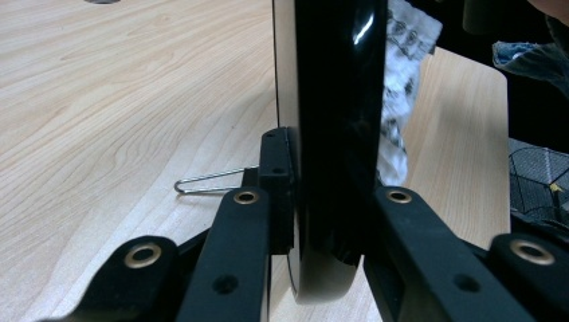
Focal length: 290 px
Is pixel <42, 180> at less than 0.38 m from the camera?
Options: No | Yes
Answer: Yes
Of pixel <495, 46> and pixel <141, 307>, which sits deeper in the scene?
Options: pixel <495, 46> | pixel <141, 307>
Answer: pixel <495, 46>
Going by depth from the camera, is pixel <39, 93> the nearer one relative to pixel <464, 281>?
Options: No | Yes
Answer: No
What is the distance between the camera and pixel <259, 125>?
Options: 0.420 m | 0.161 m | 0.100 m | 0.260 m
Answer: 0.260 m
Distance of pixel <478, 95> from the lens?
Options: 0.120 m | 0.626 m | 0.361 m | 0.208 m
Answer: 0.361 m
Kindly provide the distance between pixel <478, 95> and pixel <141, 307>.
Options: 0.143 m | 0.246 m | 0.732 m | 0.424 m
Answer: 0.424 m
